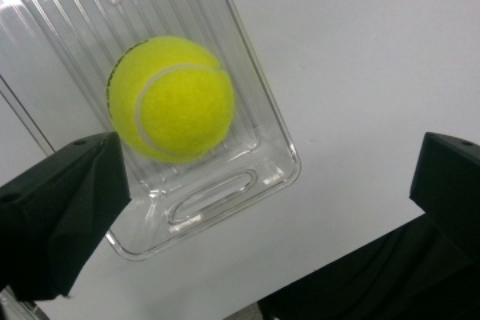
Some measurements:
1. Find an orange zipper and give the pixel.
I can't find the orange zipper in this picture.
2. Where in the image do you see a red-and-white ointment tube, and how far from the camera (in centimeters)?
I don't see the red-and-white ointment tube anywhere in the frame.
3. tray visible? True or false?
true
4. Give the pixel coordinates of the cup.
The camera can't see the cup from here.
